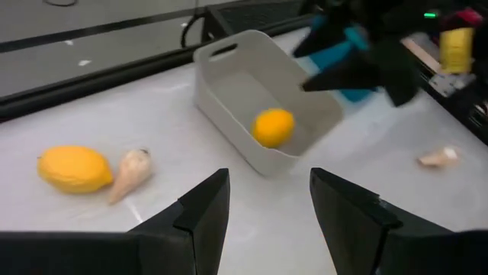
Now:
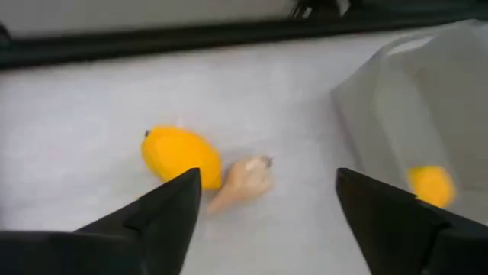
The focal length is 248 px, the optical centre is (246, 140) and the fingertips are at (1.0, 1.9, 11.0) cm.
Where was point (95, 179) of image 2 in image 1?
out of view
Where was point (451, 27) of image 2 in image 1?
[240, 34]
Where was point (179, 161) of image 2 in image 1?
[67, 164]
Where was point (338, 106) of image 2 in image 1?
[197, 104]
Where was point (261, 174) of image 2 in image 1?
[138, 157]
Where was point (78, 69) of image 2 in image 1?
out of view
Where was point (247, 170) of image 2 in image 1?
[127, 158]
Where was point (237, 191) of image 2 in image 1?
[125, 177]
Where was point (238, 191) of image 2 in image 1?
[126, 177]
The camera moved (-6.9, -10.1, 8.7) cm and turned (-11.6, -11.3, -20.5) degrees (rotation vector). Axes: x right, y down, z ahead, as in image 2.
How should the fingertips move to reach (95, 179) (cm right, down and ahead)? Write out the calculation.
In image 1: out of view, so can't triangulate
Depth ≈ 20.8 cm
Right of the camera = (x − centre x) × depth / focal length = (95 − 246) × 20.8 / 248 = -12.7 cm
Down from the camera = (y − centre y) × depth / focal length = (179 − 140) × 20.8 / 248 = 3.3 cm
Offset = (right, down, depth) − fingertips = (-12.7, 3.3, 20.8) − (1.0, 1.9, 11.0) = (-13.7, 1.4, 9.8) cm
Between the fingers? no
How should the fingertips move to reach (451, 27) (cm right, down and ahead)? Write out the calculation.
In image 1: (240, 34)
Lens distortion: small
Without the rotation = (240, 34) rotated by (11.6, 11.3, 20.5) degrees = (344, -21)
Disparity in x = 344 − 451 = -107 px
Pixels from centre = 344 − 246 = 98 px
Depth = (focal length × move right − pixels from centre × move ahead) / disparity = (248 × (-6.9) − 98 × 8.7) / (-107) = (-1711.2 − 852.6) / (-107) = -2563.8 / (-107) = 24.0 cm
Right of the camera ≈ 20.2 cm
Down from the camera ≈ -11.0 cm
Offset = (right, down, depth) − fingertips = (20.2, -11.0, 24.0) − (1.0, 1.9, 11.0) = (19.2, -12.9, 13.0) cm
Between the fingers? no
